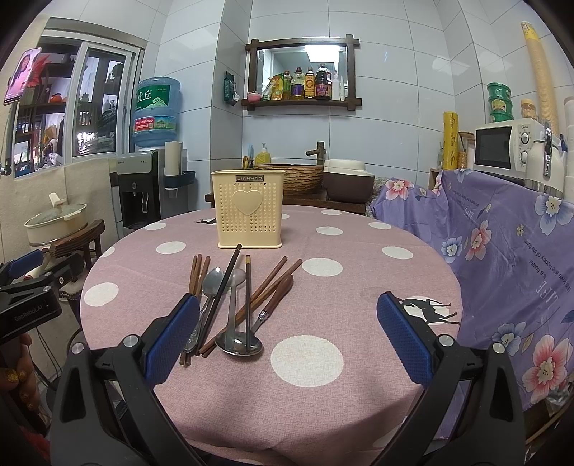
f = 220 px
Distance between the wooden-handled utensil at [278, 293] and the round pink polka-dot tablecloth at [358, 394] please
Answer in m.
0.168m

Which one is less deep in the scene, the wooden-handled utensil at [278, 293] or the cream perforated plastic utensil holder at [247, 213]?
The wooden-handled utensil

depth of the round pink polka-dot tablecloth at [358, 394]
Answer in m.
0.144m

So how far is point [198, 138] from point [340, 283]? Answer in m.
1.094m

